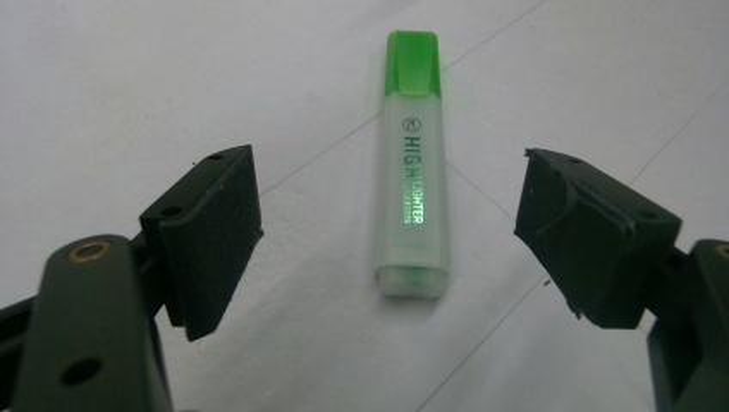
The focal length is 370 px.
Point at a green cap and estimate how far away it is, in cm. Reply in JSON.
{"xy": [413, 67], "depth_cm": 16.0}
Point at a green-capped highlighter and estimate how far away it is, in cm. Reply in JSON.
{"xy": [413, 248], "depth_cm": 12.3}
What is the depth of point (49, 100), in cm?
17.0
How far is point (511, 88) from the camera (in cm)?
17.3
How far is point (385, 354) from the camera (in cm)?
12.0
